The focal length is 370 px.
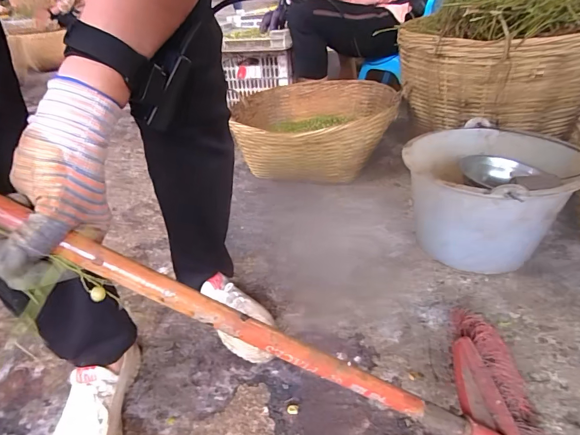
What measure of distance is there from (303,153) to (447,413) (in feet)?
2.242

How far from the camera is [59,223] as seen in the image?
0.258 m

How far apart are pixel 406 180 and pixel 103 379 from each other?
3.008 feet

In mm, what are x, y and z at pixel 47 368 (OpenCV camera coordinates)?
(-415, 259, 611)

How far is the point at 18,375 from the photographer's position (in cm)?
60.6

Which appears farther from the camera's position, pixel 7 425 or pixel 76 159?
pixel 7 425

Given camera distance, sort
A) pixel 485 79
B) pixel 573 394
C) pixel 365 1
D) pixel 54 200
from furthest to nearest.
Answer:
1. pixel 365 1
2. pixel 485 79
3. pixel 573 394
4. pixel 54 200

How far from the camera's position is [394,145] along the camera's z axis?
4.248 ft

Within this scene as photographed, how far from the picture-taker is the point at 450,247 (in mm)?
733

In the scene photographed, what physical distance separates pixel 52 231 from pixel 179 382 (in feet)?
1.363

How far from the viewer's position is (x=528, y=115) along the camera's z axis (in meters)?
0.912

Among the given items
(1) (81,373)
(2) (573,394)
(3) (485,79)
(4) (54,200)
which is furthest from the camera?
(3) (485,79)

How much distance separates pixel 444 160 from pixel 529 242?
228 mm

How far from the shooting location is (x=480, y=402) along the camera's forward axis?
489 mm

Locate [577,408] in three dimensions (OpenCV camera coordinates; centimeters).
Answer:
(39.0, 26.0, 51.7)

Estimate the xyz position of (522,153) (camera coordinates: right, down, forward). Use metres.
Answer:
(0.458, -0.126, 0.748)

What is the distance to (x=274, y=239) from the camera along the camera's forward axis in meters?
0.861

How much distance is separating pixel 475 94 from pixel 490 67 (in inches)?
2.88

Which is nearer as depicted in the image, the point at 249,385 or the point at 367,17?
the point at 249,385

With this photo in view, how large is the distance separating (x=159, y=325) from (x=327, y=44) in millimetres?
1104

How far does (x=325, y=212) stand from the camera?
36.56 inches

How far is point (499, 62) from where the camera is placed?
837mm

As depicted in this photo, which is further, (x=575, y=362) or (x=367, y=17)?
(x=367, y=17)
